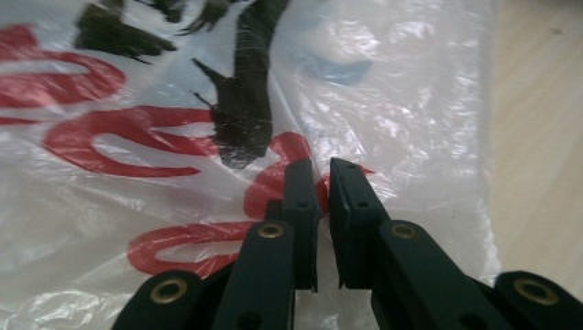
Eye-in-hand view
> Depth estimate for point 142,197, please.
~10.6 centimetres.
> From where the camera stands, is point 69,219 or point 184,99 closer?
Point 69,219.
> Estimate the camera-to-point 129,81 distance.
~13.4 centimetres.
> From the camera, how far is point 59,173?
~10.5 centimetres.
